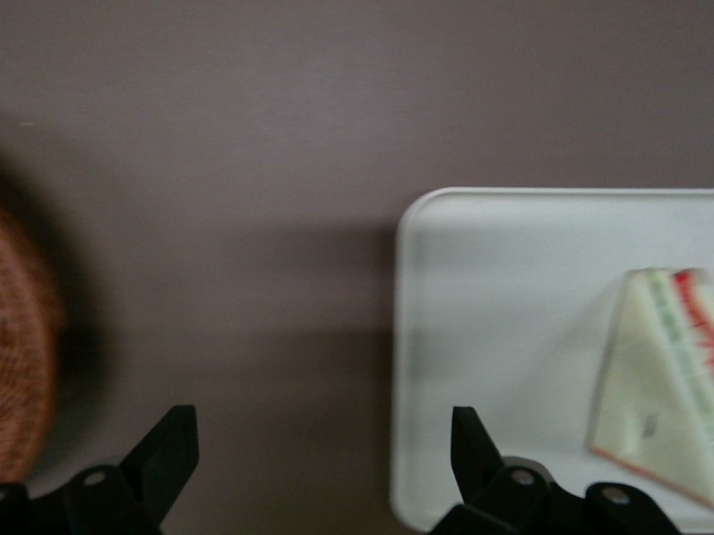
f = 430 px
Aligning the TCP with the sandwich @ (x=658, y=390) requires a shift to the right.
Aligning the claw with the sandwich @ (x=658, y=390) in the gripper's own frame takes 0.218 meters to the right and 0.049 meters down.
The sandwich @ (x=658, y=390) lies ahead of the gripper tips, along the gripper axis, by 0.124 meters.
